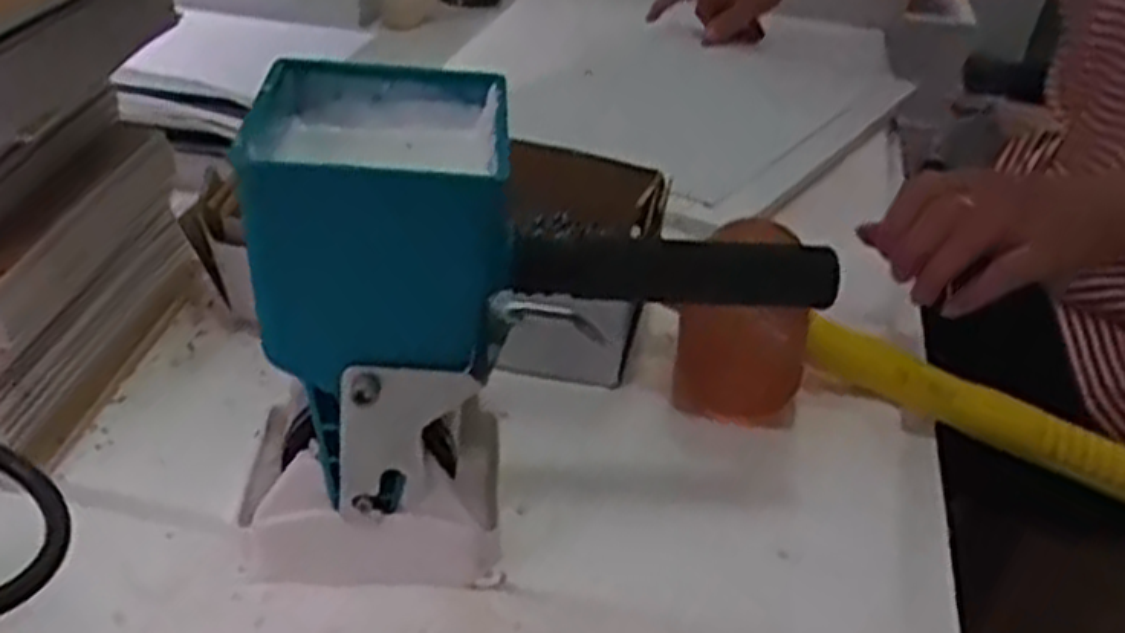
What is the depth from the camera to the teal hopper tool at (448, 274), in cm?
48.0
